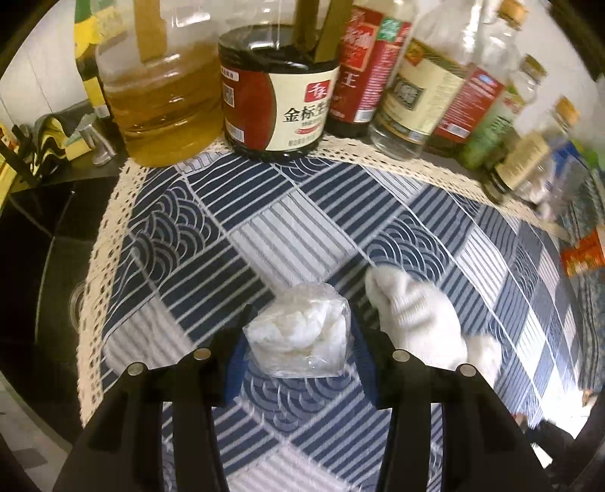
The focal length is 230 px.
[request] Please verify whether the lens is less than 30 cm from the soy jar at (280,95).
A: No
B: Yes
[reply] B
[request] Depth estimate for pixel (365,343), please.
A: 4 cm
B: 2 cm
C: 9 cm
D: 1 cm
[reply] C
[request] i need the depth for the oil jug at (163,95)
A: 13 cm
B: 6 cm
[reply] A
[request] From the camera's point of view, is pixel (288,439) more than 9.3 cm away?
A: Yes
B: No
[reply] A
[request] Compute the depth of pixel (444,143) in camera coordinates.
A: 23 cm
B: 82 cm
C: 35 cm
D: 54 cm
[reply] A
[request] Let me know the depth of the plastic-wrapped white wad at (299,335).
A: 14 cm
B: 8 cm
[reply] B
